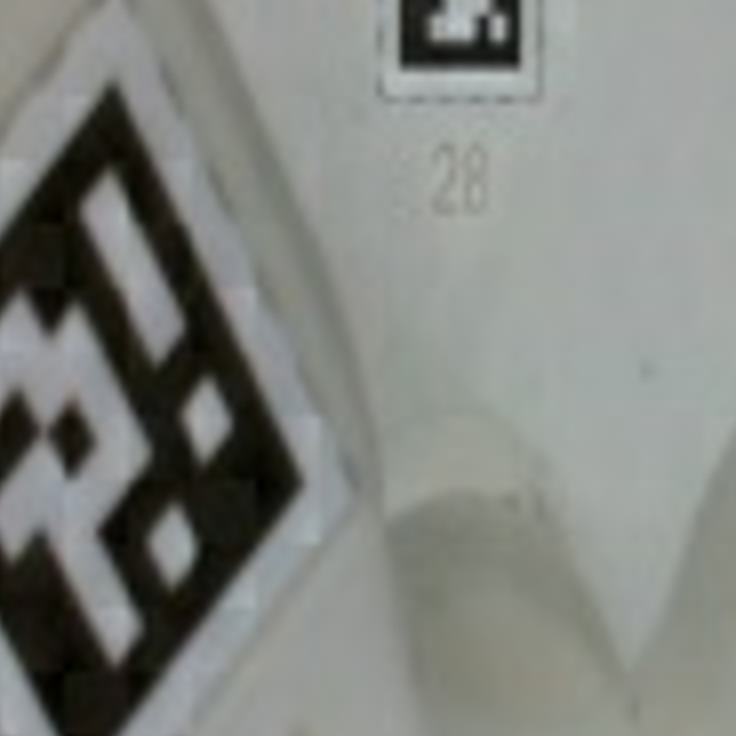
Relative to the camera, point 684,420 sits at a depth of 20.5 cm.
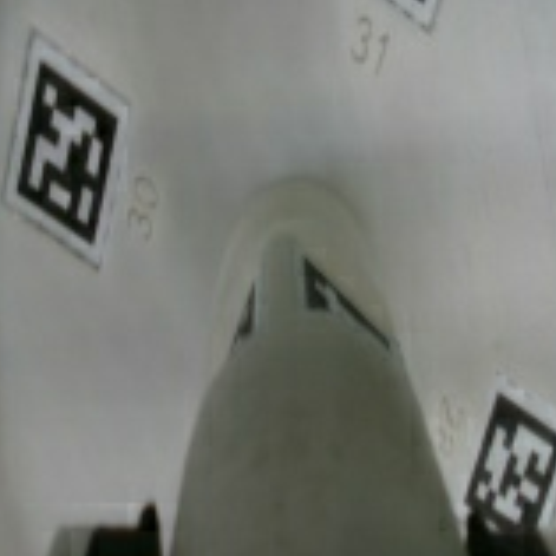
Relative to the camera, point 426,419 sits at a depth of 14.8 cm.
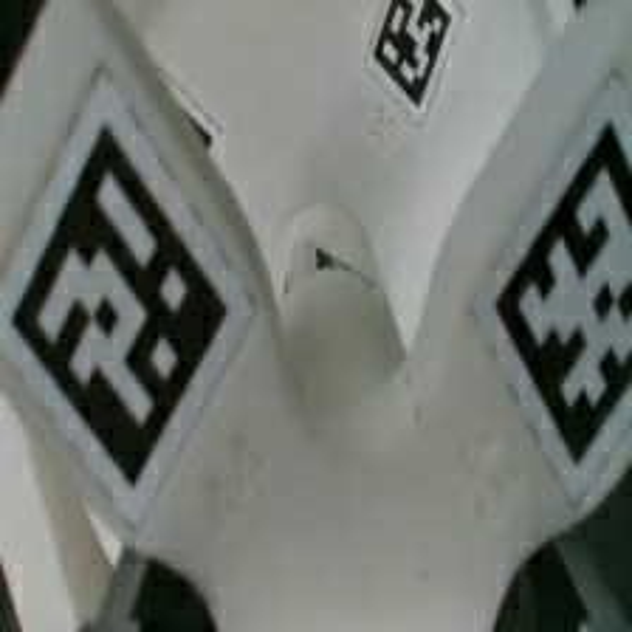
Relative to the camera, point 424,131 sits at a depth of 16.5 cm.
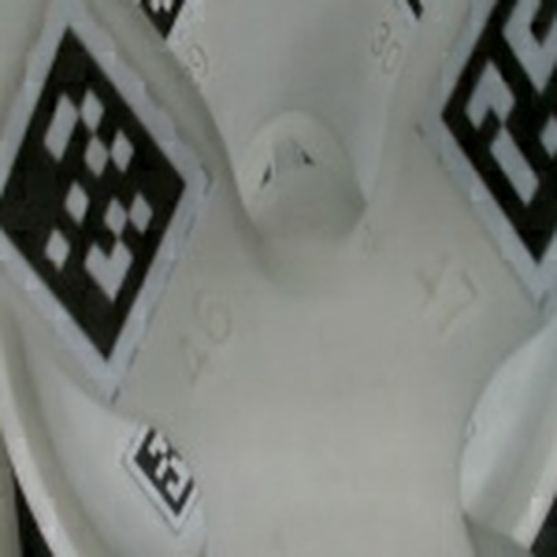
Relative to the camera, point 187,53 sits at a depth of 18.6 cm.
